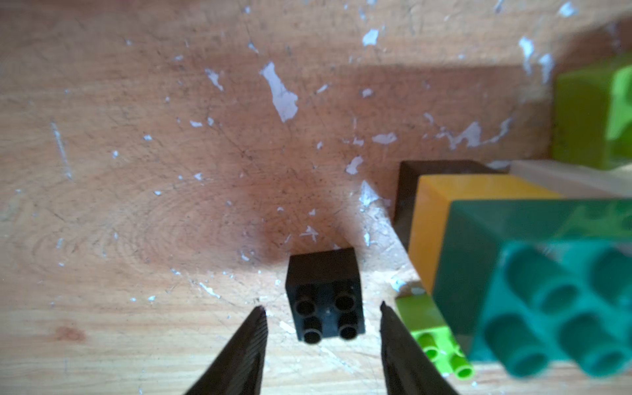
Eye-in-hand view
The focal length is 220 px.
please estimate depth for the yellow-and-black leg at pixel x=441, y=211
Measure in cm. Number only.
6.3
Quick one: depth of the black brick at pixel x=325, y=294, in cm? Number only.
9.2
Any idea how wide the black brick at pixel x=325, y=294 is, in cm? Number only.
3.1
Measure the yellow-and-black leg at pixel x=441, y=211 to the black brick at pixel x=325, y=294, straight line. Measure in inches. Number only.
2.2
